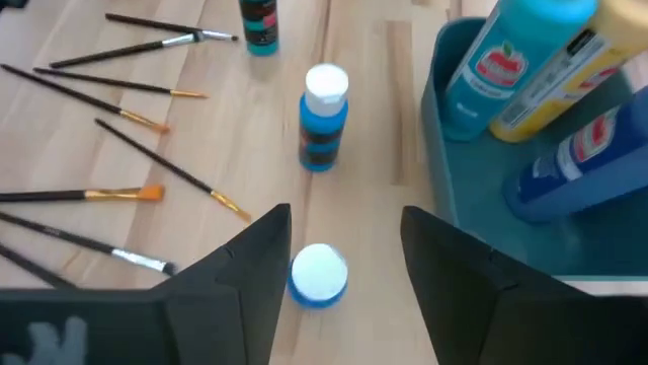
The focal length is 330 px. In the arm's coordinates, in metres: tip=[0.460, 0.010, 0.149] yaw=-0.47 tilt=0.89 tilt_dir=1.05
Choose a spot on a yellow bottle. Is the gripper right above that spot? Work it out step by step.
Yellow bottle: at (567, 85)
Going straight down, the gripper lands at: (336, 280)
Offset right in the picture ≈ 0.169 m
Offset up in the picture ≈ 0.141 m
Picture right, in the arm's axes = (cos(yaw), sin(yaw)) = (cos(-0.47), sin(-0.47)) = (0.892, -0.453)
Picture up, in the arm's axes = (-sin(yaw), cos(yaw)) = (0.453, 0.892)
Move = offset right × picture right + offset up × picture up = 0.169 × (0.892, -0.453) + 0.141 × (0.453, 0.892) = (0.215, 0.049) m
Target = tip + move = (0.460, 0.010) + (0.215, 0.049) = (0.675, 0.059) m
Length of the move = √(0.215² + 0.049²) = 0.221 m
Lined up (within 0.02 m)? 0.221 ≥ 0.02, so no
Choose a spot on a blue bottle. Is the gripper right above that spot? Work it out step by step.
Blue bottle: at (321, 274)
Going straight down, the gripper lands at: (336, 280)
Offset right in the picture ≈ -0.007 m
Offset up in the picture ≈ 0.003 m
Picture right, in the arm's axes = (cos(yaw), sin(yaw)) = (cos(-0.47), sin(-0.47)) = (0.892, -0.453)
Picture up, in the arm's axes = (-sin(yaw), cos(yaw)) = (0.453, 0.892)
Move = offset right × picture right + offset up × picture up = -0.007 × (0.892, -0.453) + 0.003 × (0.453, 0.892) = (-0.005, 0.006) m
Target = tip + move = (0.460, 0.010) + (-0.005, 0.006) = (0.455, 0.016) m
Length of the move = √((-0.005)² + 0.006²) = 0.008 m
Lined up (within 0.02 m)? 0.008 < 0.02, so yes
